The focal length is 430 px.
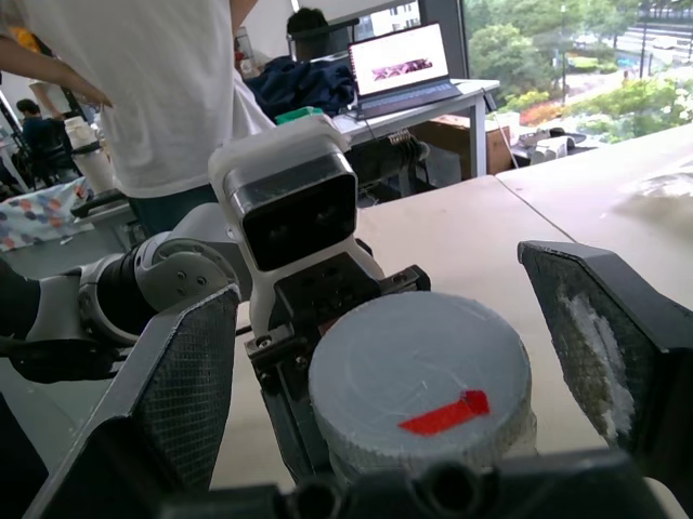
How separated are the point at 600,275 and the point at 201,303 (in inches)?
2.92

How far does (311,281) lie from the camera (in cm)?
14.8

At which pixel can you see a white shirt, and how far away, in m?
[130,98], 0.915 m

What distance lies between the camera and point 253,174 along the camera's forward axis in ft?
0.462

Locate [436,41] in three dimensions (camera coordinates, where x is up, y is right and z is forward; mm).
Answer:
(729, 324, 1429)

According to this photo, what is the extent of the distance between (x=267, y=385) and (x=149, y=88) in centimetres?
95.4

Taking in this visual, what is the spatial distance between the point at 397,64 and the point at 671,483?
1554 mm

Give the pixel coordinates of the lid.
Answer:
(416, 373)

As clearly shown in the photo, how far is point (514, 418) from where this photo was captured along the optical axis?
0.070 metres

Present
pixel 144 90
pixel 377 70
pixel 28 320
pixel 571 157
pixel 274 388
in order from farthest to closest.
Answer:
pixel 377 70, pixel 144 90, pixel 571 157, pixel 28 320, pixel 274 388

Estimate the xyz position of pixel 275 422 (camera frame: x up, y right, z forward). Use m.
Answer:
(-0.054, -0.021, 0.141)

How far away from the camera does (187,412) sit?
2.81 inches

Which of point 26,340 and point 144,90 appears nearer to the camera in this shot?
point 26,340

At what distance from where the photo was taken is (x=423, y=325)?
0.285 ft

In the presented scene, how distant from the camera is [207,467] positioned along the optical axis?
2.93 inches

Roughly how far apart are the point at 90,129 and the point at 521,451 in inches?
56.38

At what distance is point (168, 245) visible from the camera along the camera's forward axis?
0.242 m

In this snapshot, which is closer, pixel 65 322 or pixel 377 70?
pixel 65 322

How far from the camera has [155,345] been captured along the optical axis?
2.79 inches
